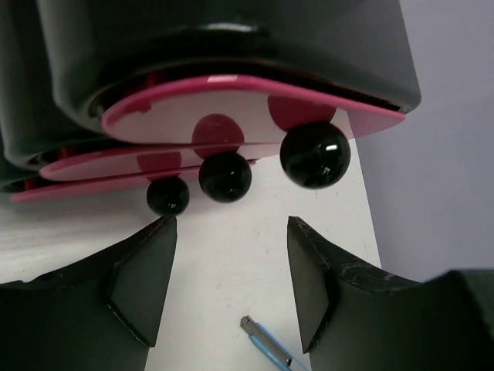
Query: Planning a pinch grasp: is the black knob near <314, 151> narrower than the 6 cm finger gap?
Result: yes
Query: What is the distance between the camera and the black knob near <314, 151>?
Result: It's roughly 4.9 in from the lens.
